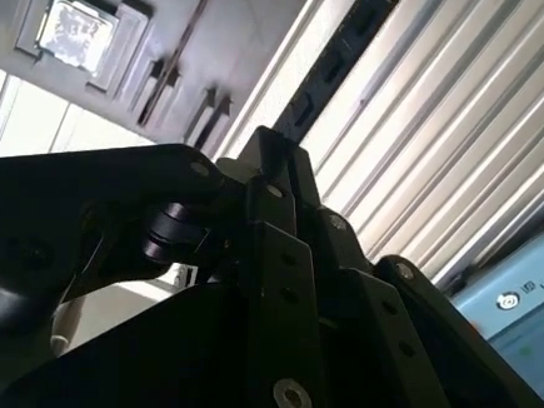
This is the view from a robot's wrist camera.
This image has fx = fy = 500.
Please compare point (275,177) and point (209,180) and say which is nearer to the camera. point (209,180)
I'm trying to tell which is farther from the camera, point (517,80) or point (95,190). point (517,80)
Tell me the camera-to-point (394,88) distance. 312 mm
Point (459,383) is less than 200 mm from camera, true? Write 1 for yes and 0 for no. 1
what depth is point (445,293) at 404 mm
